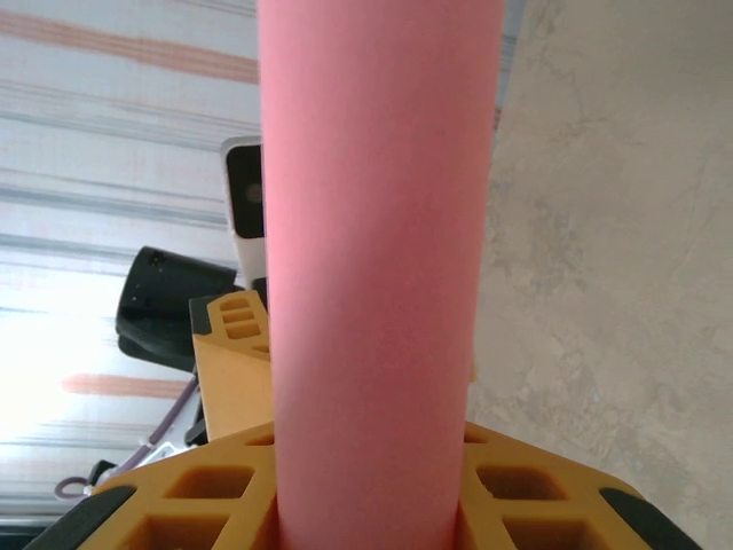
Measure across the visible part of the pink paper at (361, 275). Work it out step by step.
True size ≈ 2.4 cm
Edge pixels: (269, 275), (477, 275)
Size in the image = 477 - 269 = 208 px
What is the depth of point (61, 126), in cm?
61.2
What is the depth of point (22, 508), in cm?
79.6
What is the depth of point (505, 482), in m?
0.07
